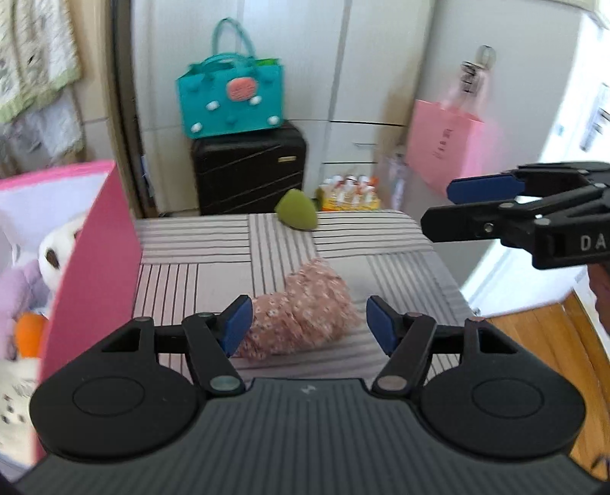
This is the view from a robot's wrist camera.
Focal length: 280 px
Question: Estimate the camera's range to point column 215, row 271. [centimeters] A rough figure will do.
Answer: 27 cm

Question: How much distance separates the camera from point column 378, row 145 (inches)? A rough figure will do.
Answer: 45 in

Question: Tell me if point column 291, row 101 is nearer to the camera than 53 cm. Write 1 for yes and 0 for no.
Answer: 0

